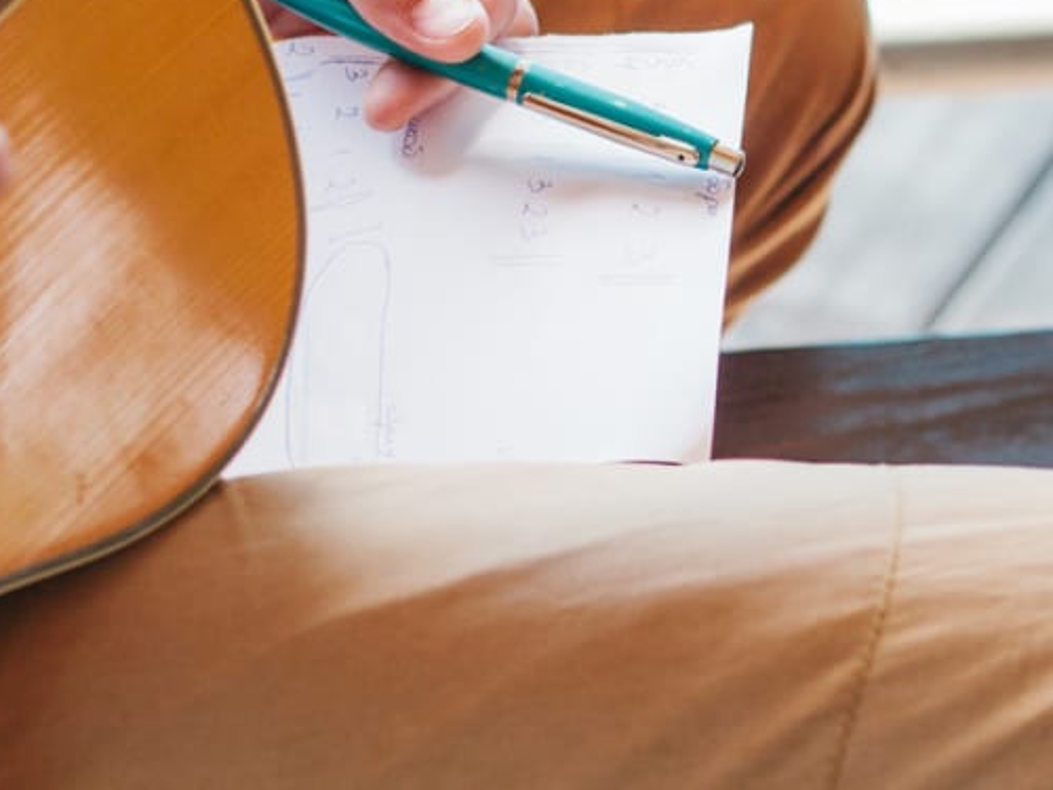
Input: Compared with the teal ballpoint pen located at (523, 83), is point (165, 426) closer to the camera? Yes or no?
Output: Yes.
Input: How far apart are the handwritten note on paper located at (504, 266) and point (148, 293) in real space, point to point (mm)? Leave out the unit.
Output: 136
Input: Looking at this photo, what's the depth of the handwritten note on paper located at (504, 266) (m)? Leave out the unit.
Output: 0.764
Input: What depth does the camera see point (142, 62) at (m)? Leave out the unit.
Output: 0.640
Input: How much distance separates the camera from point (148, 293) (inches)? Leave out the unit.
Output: 25.2
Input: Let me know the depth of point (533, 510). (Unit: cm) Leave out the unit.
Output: 66.2
